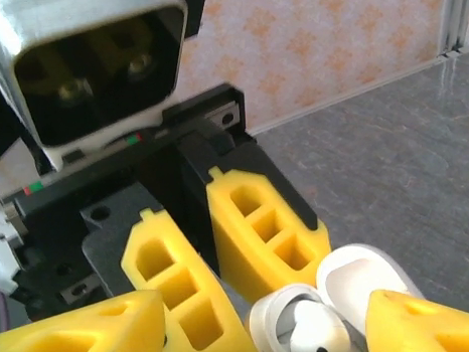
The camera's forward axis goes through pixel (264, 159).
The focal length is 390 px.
vector from the fingertips to the earbud, camera axes (x right, y down, z forward), in millimeters? (13, 9, 0)
